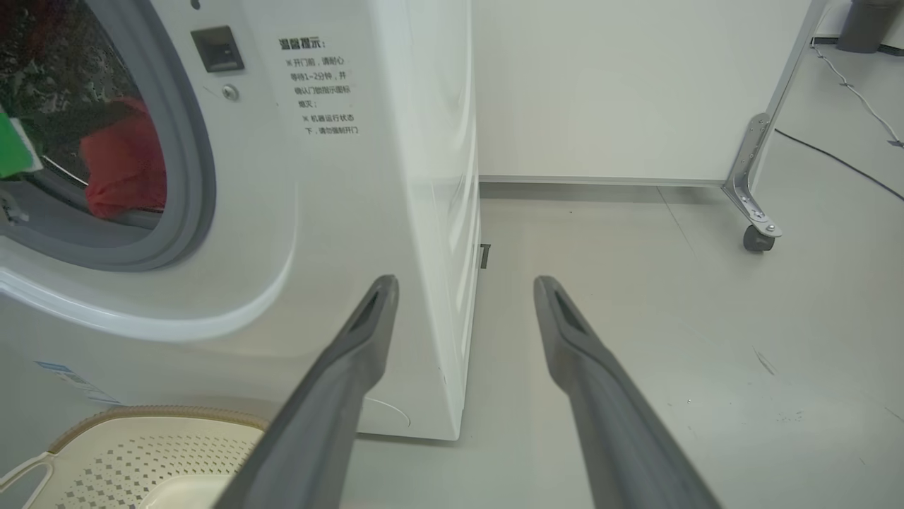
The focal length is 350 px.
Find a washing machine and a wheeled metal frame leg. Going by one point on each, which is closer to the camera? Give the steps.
Washing machine: pixel (199, 244), depth ≈ 26.2 cm
Wheeled metal frame leg: pixel (760, 235), depth ≈ 64.0 cm
Comparison: 26.2 < 64.0
Closer to the camera: washing machine
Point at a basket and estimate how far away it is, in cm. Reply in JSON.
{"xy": [143, 457], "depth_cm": 38.6}
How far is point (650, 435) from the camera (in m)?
0.06
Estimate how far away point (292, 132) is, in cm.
17.4
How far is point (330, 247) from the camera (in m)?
0.22
